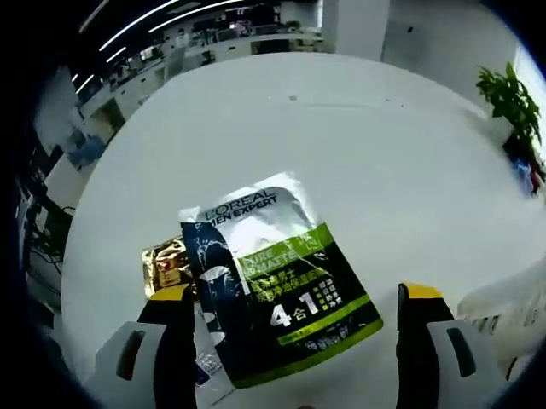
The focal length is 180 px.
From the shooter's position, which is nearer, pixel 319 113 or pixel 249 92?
pixel 319 113

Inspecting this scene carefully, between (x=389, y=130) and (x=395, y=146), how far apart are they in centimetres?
3.9

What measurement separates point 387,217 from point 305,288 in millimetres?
97

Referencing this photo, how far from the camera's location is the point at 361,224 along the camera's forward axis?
5.75 inches

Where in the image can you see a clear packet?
(207,361)

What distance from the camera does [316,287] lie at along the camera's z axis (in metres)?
0.120

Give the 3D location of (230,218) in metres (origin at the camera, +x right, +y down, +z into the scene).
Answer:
(-0.051, 0.007, 0.148)

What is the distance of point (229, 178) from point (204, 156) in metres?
0.057

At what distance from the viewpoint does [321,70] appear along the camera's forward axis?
38.3cm

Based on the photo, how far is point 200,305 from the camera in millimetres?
111

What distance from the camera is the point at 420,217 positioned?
0.148 meters

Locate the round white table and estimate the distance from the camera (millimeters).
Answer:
[358,162], 185 millimeters

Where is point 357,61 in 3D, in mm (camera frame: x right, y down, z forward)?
(270, -601, 509)

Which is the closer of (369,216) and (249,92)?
(369,216)

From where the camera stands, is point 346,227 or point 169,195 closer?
point 346,227

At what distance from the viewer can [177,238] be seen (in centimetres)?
14.0

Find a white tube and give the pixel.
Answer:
(503,311)

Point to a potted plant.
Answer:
(512, 98)

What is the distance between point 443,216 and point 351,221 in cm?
11.9

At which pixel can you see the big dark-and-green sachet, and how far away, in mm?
(277, 285), 121 mm

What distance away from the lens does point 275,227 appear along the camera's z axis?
0.146 metres

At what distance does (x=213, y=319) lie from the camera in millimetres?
106

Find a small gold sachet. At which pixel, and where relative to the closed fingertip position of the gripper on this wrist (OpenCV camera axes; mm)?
(164,263), offset (-110, -3, 3)
